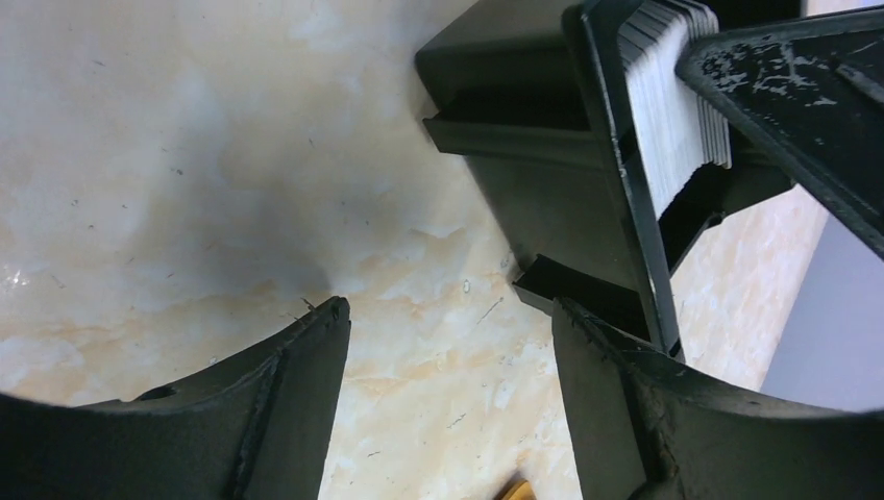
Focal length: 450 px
**Estimate the straight-line distance from the gripper tips to the credit cards @ (678, 115).
Options: 95 millimeters | 143 millimeters | 63 millimeters**
95 millimeters

